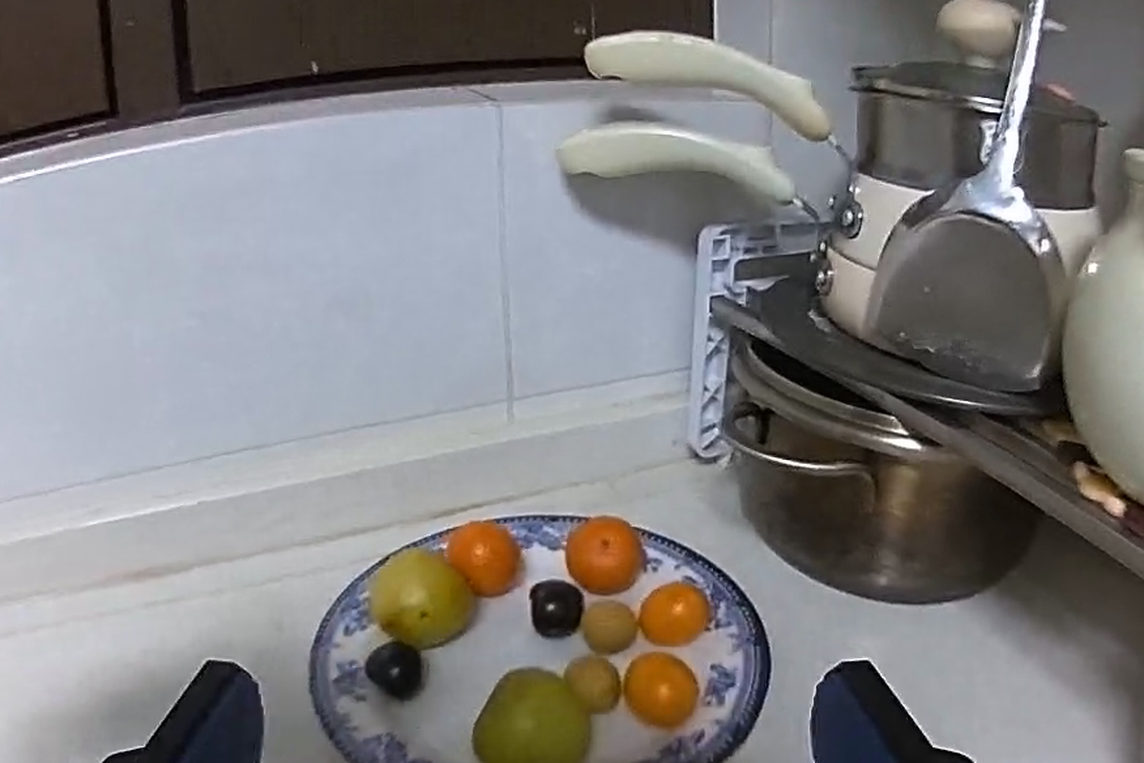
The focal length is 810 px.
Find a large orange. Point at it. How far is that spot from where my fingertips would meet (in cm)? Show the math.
Where the fingertips would meet: pixel (543, 661), depth ≈ 12.9 cm
Large orange: pixel (601, 549), depth ≈ 40.3 cm
Ahead = object depth - fingertip depth = 40.3 - 12.9 = 27.4 cm
Right of the fingertips ≈ 3.1 cm
Down from the fingertips ≈ 1.9 cm
Total distance = sqrt(ahead^2 + right^2 + down^2) = sqrt(27.4^2 + 3.1^2 + 1.9^2) = 27.6 cm
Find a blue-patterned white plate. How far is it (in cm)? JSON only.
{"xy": [412, 750], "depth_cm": 31.6}
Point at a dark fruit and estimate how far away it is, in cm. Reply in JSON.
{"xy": [558, 602], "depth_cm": 38.2}
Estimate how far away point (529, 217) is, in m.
0.445
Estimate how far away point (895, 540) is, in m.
0.378
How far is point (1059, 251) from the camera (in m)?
0.288
